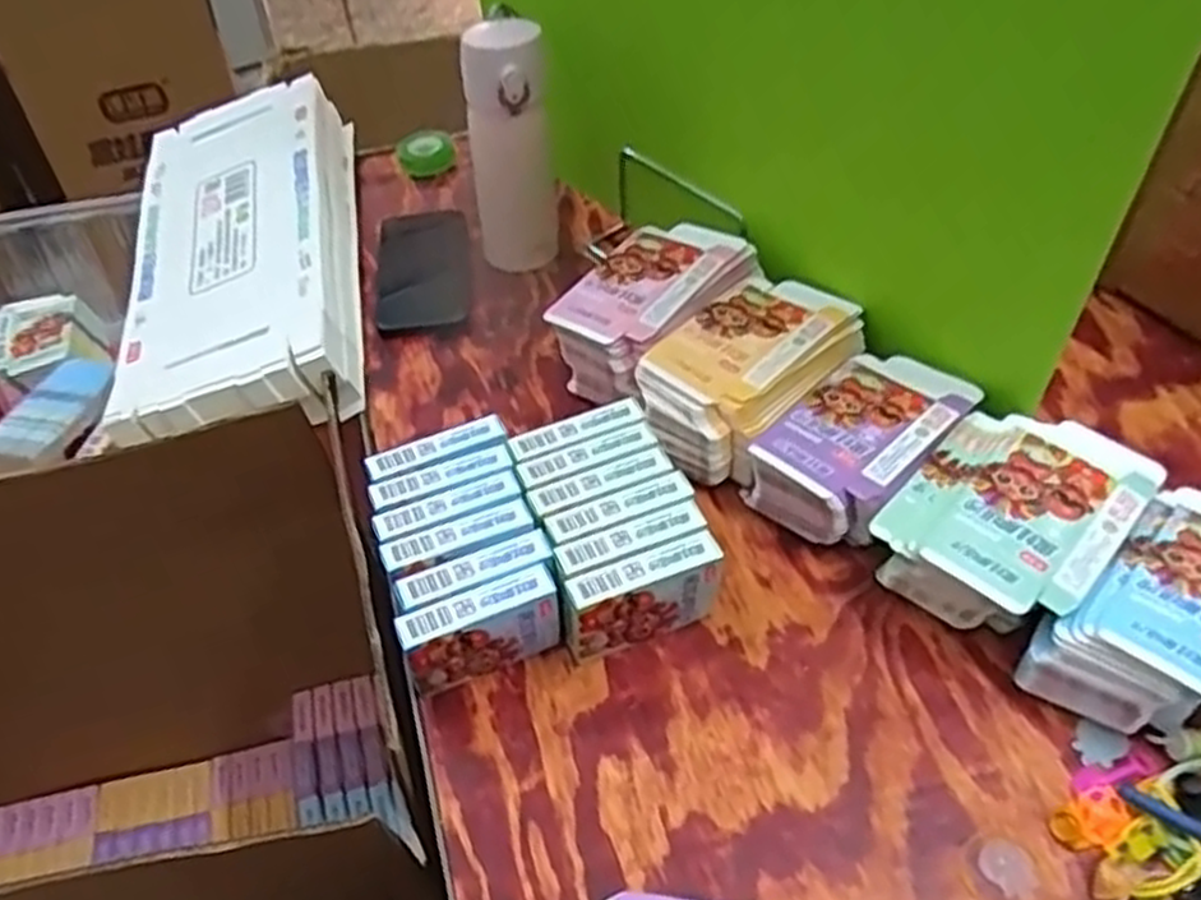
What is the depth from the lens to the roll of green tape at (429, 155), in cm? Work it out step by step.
Edges: (395, 155), (456, 155)
Physical size across the view ≈ 6.1 cm
Apparent size = 456 - 395 = 61 px
Focal length ≈ 940 px
Distance from the camera = focal length · physical size / apparent size = 940 · 6.1 / 61 = 94.0 cm
